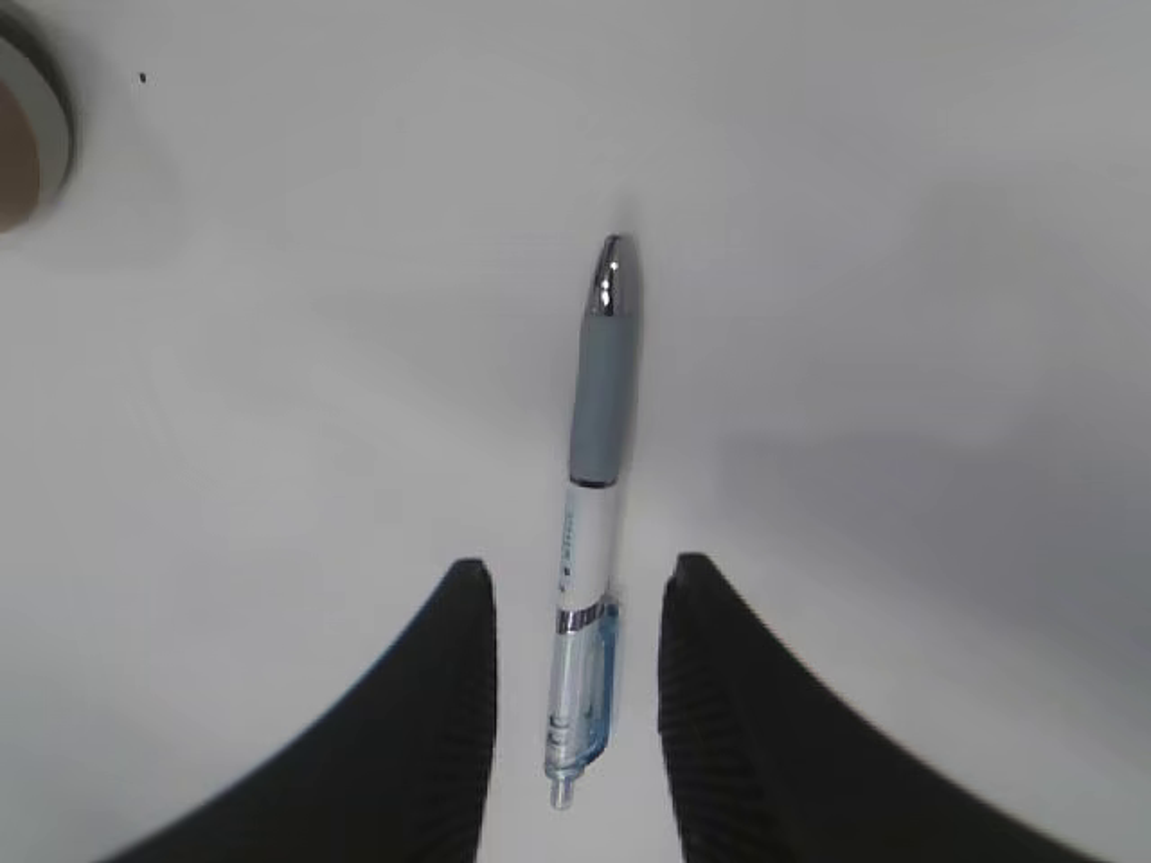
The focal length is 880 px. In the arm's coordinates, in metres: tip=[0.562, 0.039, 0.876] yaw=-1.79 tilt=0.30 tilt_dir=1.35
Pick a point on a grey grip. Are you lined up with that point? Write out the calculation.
Grey grip: pixel (605, 391)
Spot straight below the gripper: (676, 365)
Offset right in the picture ≈ -0.015 m
Offset up in the picture ≈ -0.003 m
Picture right, in the arm's axes = (cos(yaw), sin(yaw)) = (cos(-1.79), sin(-1.79)) = (-0.217, -0.976)
Picture up, in the arm's axes = (-sin(yaw), cos(yaw)) = (0.976, -0.217)
Move = offset right * picture right + offset up * picture up = -0.015 * (-0.217, -0.976) + (-0.003) * (0.976, -0.217) = (0.000, 0.015) m
Goal = tip + move = (0.562, 0.039) + (0.000, 0.015) = (0.562, 0.054) m
Distance to move = sqrt(0.000^2 + 0.015^2) = 0.015 m
Lined up (within 0.02 m)? 0.015 < 0.02, so yes
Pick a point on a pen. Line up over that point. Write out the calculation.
Pen: pixel (581, 657)
Spot straight below the gripper: (676, 365)
Offset right in the picture ≈ -0.017 m
Offset up in the picture ≈ -0.072 m
Picture right, in the arm's axes = (cos(yaw), sin(yaw)) = (cos(-1.79), sin(-1.79)) = (-0.217, -0.976)
Picture up, in the arm's axes = (-sin(yaw), cos(yaw)) = (0.976, -0.217)
Move = offset right * picture right + offset up * picture up = -0.017 * (-0.217, -0.976) + (-0.072) * (0.976, -0.217) = (-0.067, 0.032) m
Goal = tip + move = (0.562, 0.039) + (-0.067, 0.032) = (0.495, 0.071) m
Distance to move = sqrt((-0.067)^2 + 0.032^2) = 0.074 m
Lined up to begin with (within 0.02 m)? 0.074 >= 0.02, so no
